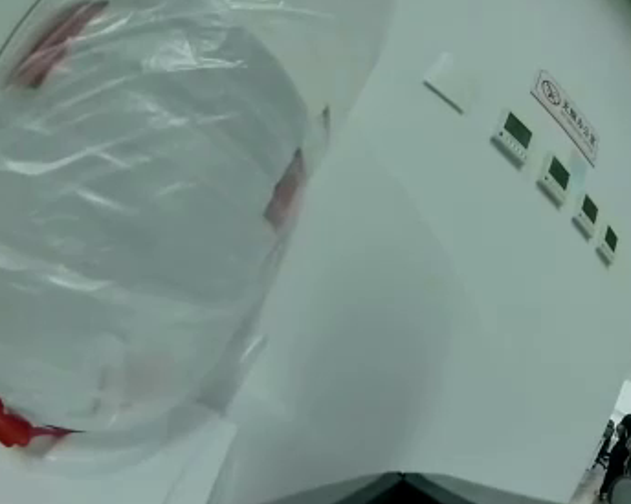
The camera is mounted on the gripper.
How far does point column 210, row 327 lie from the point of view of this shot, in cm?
19.4
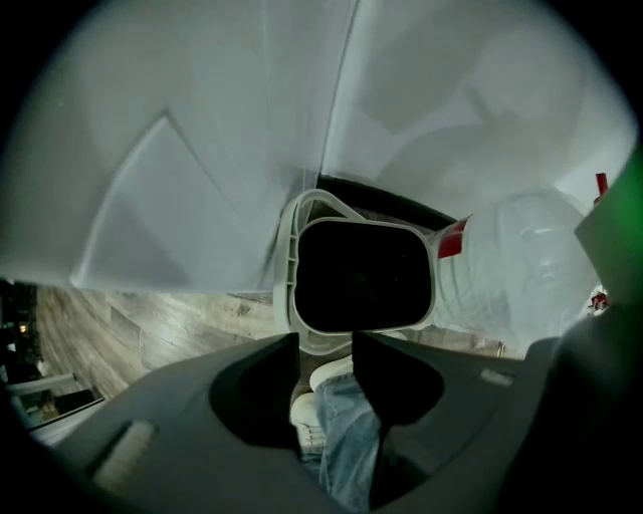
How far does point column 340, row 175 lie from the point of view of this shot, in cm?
33.7
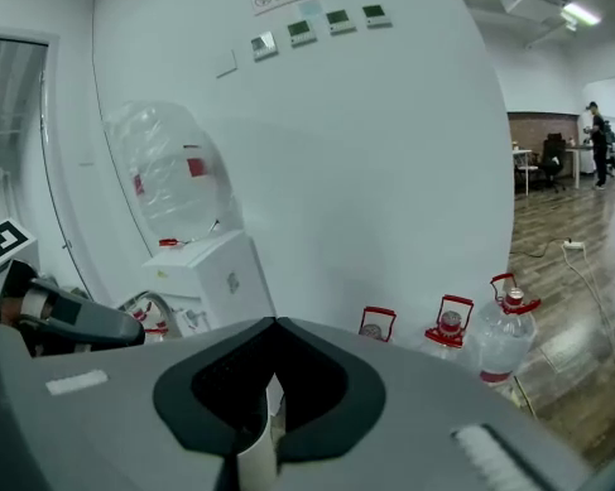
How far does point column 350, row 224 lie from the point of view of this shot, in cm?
62.7
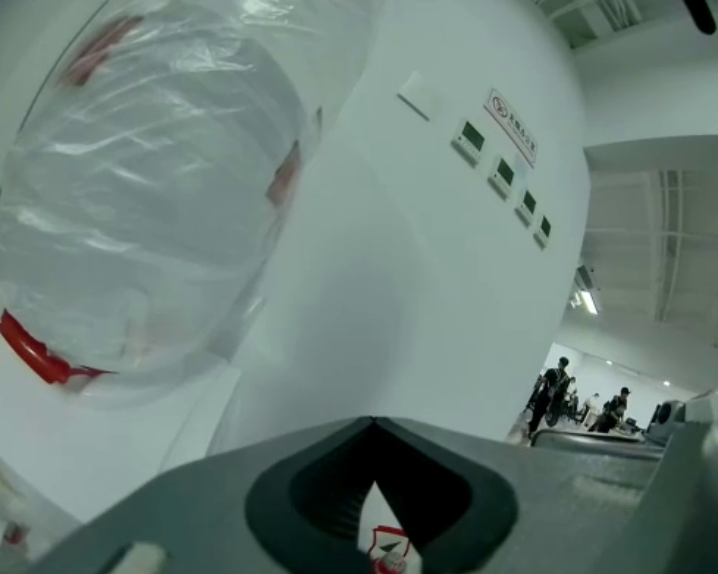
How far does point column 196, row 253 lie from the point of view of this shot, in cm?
13.2
